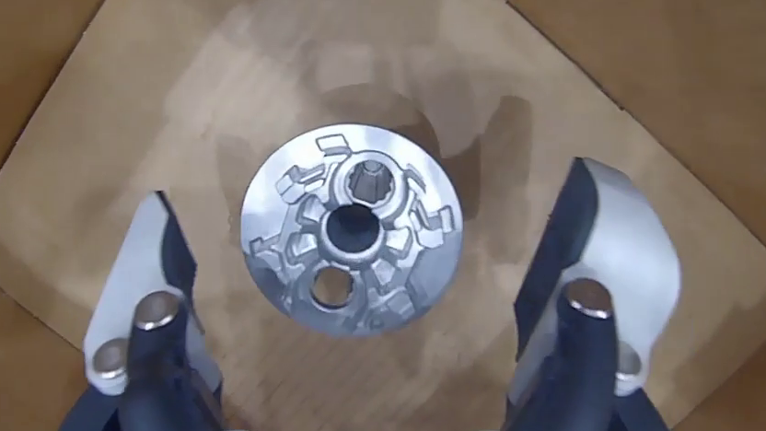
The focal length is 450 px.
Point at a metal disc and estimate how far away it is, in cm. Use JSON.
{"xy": [353, 240], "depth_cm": 12.0}
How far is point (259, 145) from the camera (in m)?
0.17
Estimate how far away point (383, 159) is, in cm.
11.7
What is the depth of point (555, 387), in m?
0.07
